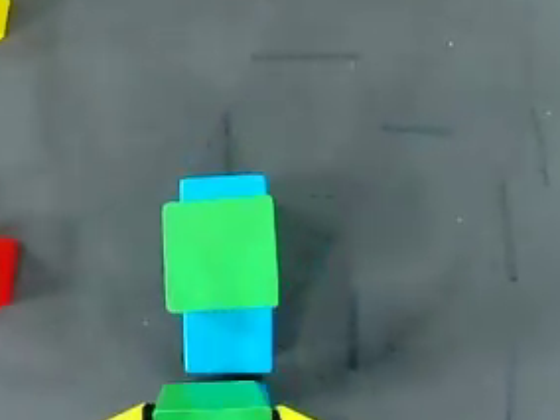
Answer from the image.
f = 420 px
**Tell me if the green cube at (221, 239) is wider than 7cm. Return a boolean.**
False

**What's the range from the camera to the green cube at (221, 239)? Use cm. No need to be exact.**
Roughly 11cm

